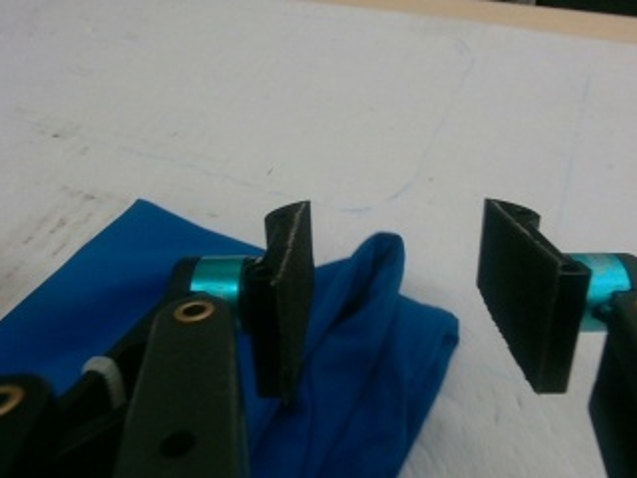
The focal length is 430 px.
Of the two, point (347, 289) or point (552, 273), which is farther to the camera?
point (347, 289)

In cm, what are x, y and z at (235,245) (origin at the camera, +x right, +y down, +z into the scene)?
(-3.8, 0.3, 20.7)

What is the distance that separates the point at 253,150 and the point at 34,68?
0.751ft

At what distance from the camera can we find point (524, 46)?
0.282m

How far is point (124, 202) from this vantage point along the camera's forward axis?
24.2 cm

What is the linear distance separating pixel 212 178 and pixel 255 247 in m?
0.062

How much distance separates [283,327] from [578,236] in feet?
0.529

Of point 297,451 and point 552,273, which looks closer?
point 552,273

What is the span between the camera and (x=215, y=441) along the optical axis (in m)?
0.049

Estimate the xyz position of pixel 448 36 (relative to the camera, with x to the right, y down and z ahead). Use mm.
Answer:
(93, -145, 301)

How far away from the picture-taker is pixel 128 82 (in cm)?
32.3

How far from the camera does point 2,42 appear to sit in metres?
0.397

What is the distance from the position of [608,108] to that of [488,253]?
19.1 centimetres

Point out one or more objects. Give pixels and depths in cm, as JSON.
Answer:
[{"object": "cloth", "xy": [371, 329], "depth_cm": 16.4}]

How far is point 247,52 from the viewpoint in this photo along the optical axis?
0.327 metres

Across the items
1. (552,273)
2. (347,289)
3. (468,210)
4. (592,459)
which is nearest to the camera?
(552,273)

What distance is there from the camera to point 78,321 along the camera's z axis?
0.195 metres

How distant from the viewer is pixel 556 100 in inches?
9.57
